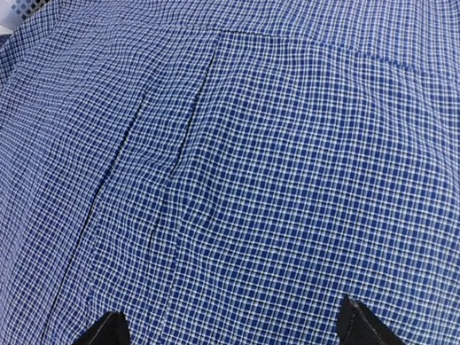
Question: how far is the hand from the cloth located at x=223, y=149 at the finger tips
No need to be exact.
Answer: 14 cm.

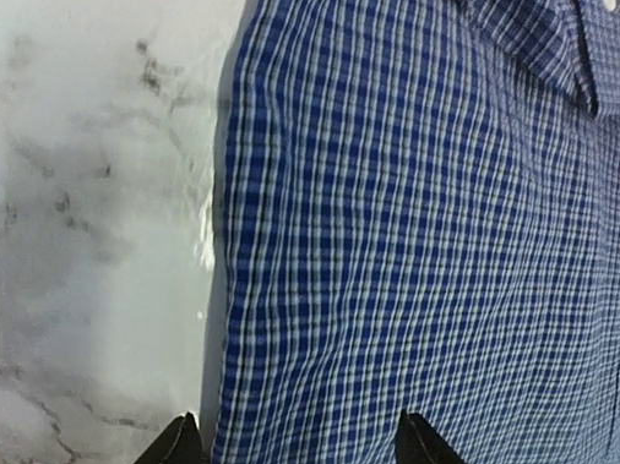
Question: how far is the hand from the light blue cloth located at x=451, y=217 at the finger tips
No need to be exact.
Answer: 9 cm.

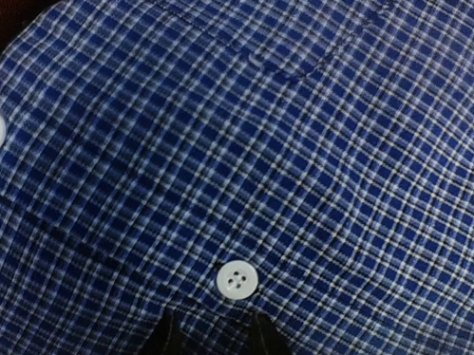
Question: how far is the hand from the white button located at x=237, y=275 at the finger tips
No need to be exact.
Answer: 2 cm.

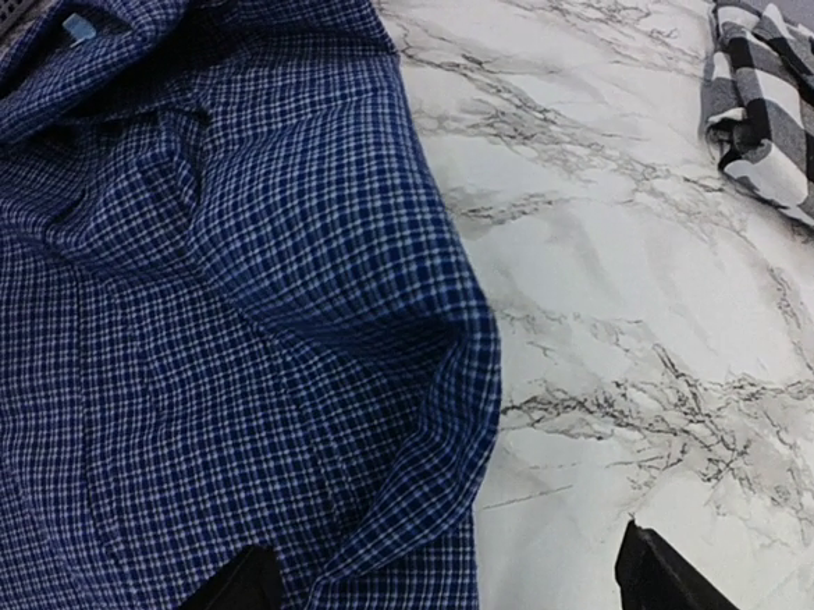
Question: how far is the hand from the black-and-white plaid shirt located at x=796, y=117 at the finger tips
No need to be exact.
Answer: 31 cm.

